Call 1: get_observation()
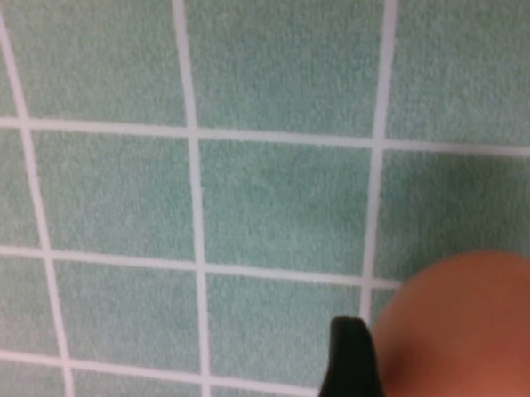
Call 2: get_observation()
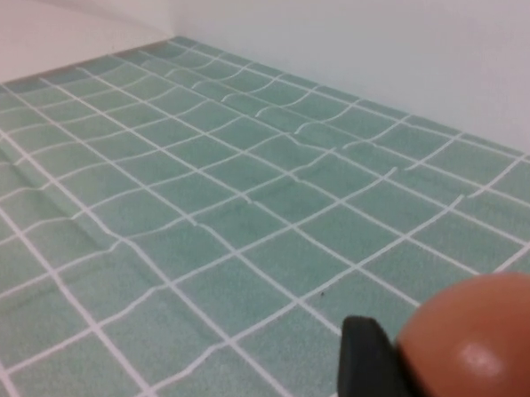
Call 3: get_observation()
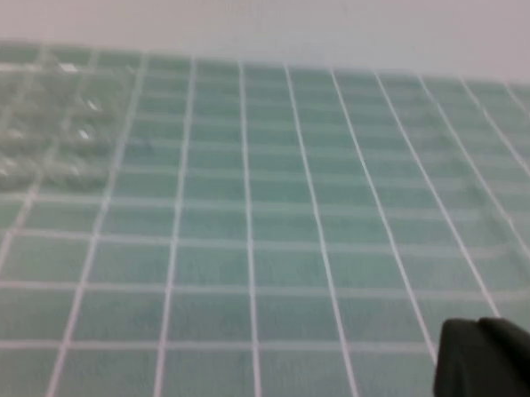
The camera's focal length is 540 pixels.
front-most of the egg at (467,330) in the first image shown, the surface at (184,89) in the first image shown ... the egg at (467,330) in the first image shown
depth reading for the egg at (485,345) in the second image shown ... 9.2 cm
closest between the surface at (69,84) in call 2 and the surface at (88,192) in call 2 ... the surface at (88,192) in call 2
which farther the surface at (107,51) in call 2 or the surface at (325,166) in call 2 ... the surface at (107,51) in call 2
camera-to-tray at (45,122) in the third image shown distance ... 42.6 cm
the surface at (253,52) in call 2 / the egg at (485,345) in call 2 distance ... 48.4 cm
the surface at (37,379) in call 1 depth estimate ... 19.0 cm
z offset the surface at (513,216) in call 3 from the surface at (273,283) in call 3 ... 8.0 cm
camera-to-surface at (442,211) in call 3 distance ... 39.9 cm
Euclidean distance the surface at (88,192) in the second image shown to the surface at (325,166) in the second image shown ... 15.2 cm
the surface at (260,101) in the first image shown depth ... 14.0 cm
